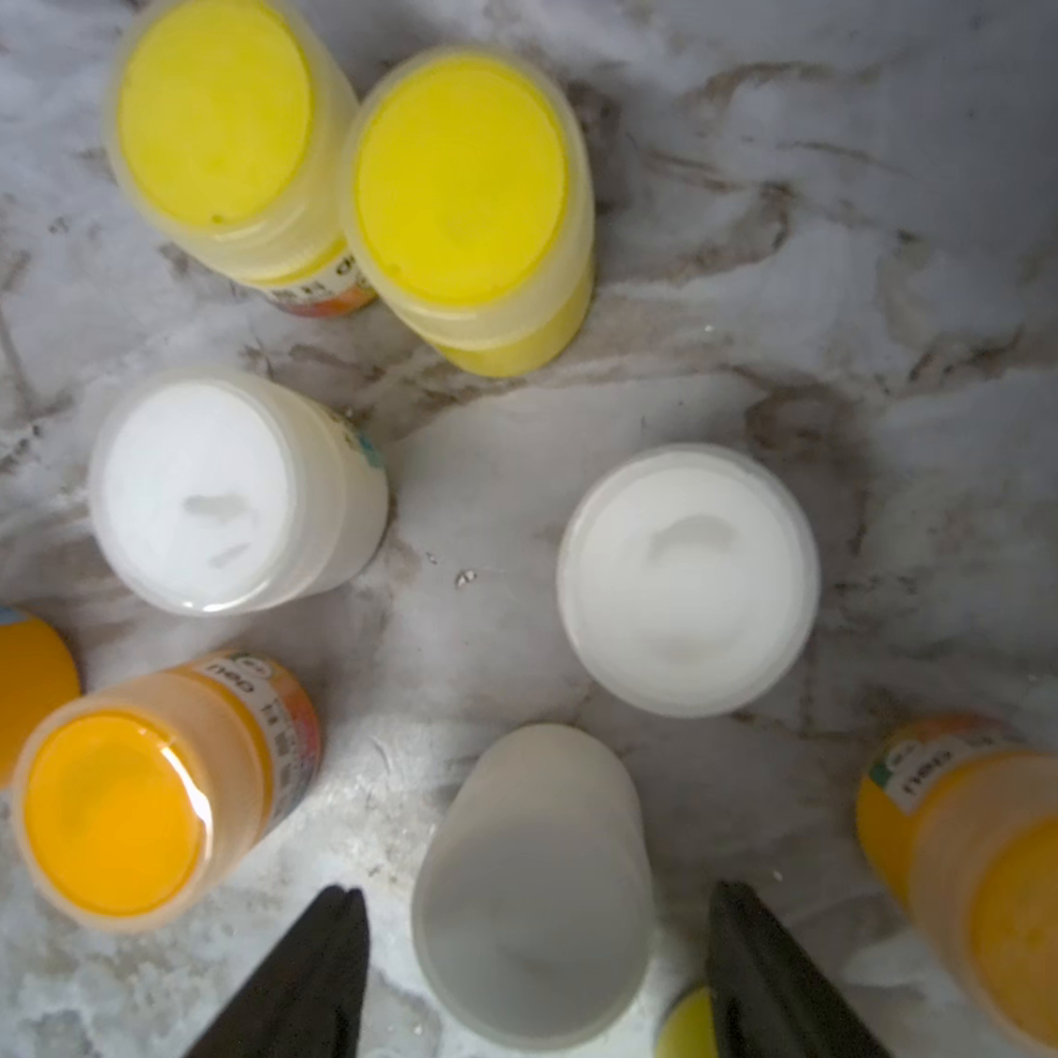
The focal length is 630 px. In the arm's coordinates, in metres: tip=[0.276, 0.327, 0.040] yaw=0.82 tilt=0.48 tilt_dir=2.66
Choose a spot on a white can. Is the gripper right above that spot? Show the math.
White can: pixel (533, 835)
Going straight down, the gripper lands at: (541, 916)
Error right in the image ~ 0.000 m
Error up in the image ~ 0.015 m
Image right, in the arm's axes = (cos(yaw), sin(yaw)) = (cos(0.82), sin(0.82)) = (0.682, 0.731)
Image up, in the arm's axes = (-sin(yaw), cos(yaw)) = (-0.731, 0.682)
Move = error right * image right + error up * image up = 0.000 * (0.682, 0.731) + 0.015 * (-0.731, 0.682) = (-0.011, 0.010) m
Goal = tip + move = (0.276, 0.327) + (-0.011, 0.010) = (0.265, 0.337) m
Distance to move = sqrt((-0.011)**2 + 0.010**2) = 0.015 m
Lined up (within 0.02 m)? 0.015 < 0.02, so yes
